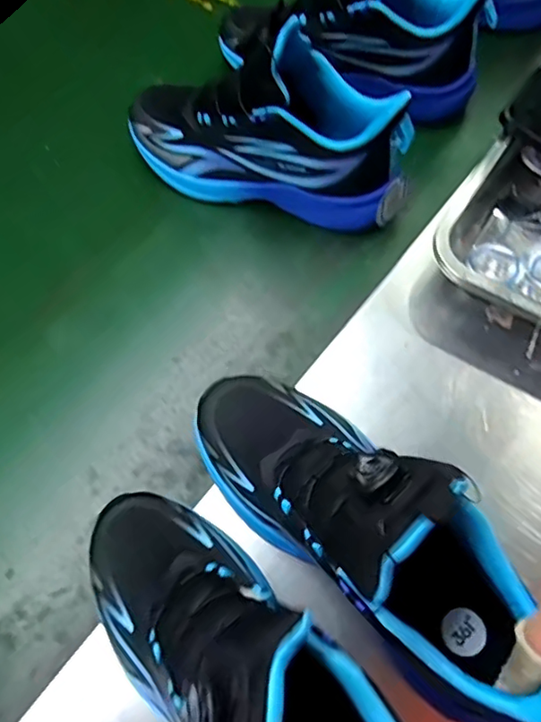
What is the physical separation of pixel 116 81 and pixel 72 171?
0.482 feet

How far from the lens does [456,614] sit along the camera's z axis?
0.358 meters

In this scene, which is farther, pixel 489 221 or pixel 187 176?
pixel 187 176

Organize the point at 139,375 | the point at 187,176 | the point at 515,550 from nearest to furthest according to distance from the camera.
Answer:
1. the point at 515,550
2. the point at 139,375
3. the point at 187,176

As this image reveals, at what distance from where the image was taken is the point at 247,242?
55.6 cm

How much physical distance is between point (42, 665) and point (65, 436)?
0.555ft

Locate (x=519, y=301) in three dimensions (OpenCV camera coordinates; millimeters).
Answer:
(187, -45, 431)

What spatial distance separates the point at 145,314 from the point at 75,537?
0.666ft

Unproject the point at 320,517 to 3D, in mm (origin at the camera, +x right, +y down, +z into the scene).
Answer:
(27, 86, 317)

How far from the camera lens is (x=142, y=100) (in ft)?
1.884

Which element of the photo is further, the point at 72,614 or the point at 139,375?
the point at 139,375

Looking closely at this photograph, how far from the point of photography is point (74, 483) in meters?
0.461

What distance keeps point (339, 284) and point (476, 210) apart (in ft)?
0.489

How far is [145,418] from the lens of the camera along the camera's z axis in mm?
485

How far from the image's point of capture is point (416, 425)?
45.0 centimetres

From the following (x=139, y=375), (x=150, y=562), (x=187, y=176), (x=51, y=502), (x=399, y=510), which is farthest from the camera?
(x=187, y=176)

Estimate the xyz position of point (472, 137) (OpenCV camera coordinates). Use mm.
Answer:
(219, -243, 626)

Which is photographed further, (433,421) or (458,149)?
(458,149)

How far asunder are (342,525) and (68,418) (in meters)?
0.285

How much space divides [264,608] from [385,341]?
26.4 cm

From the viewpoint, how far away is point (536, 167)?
53.1 cm

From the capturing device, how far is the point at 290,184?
529 mm

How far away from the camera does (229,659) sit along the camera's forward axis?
0.255 meters
